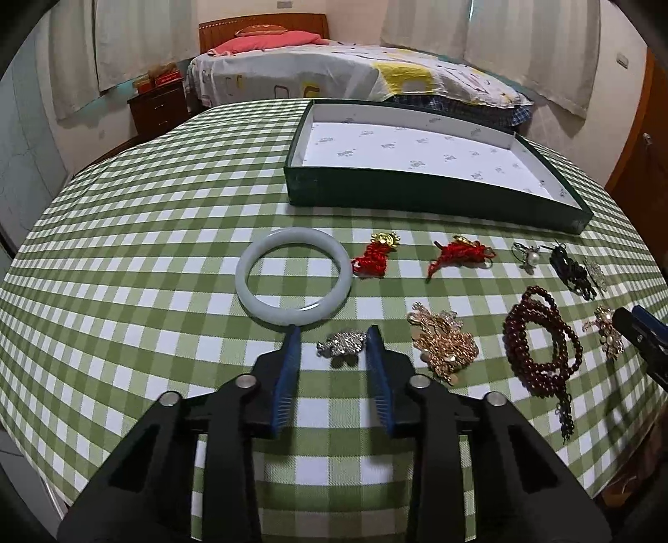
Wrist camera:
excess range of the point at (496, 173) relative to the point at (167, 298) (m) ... 0.12
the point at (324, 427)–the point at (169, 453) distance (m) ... 0.07
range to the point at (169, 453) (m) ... 0.04
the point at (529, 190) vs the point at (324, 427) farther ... point at (529, 190)
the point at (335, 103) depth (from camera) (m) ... 0.30
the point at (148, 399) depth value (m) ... 0.10
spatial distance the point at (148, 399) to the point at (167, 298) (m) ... 0.07
